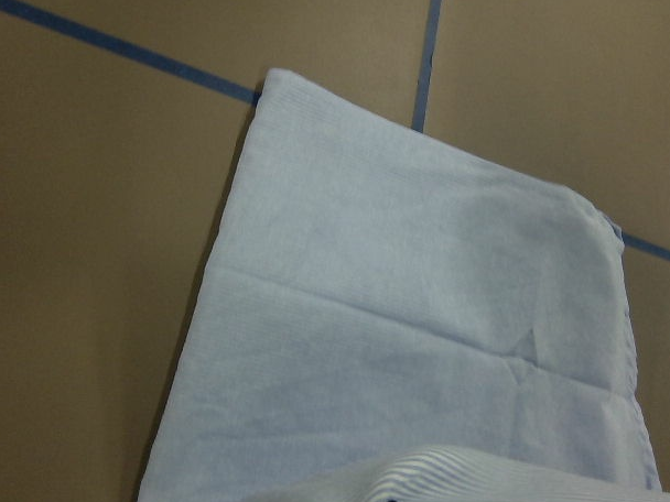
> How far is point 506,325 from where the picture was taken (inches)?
Close to 14.3 in.
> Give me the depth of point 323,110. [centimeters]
34.2 cm, roughly.
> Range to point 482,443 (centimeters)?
Somewhere near 34.3 cm.
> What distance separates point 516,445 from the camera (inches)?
I'd estimate 13.9 in.
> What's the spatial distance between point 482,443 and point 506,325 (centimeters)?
Looks like 8.2 cm.
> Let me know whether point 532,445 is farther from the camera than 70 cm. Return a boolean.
False
